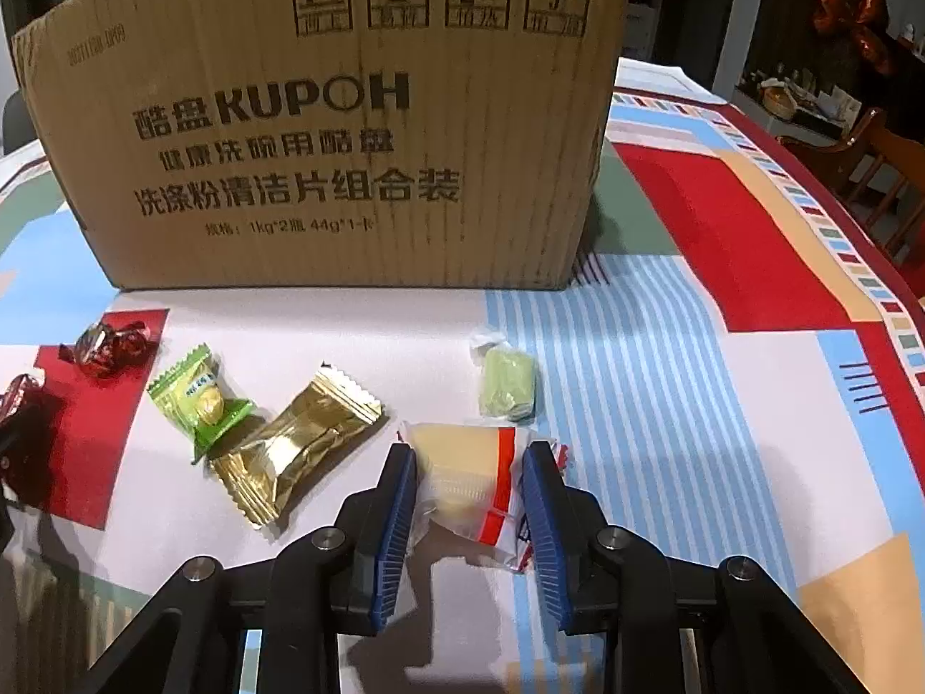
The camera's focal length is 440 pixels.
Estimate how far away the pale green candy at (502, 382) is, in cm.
14.9
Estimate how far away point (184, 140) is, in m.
0.120
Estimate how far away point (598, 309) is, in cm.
17.8
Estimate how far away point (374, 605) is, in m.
0.062
